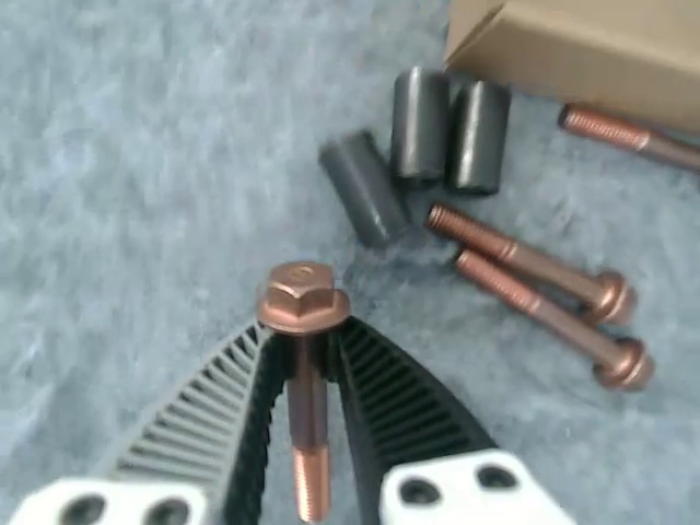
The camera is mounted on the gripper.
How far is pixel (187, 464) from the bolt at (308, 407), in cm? 4.4
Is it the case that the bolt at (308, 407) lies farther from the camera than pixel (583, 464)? No.
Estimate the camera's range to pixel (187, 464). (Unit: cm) 8.3
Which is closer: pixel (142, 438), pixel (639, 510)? pixel (142, 438)
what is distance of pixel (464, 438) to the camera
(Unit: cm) 8.8
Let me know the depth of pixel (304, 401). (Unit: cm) 12.3
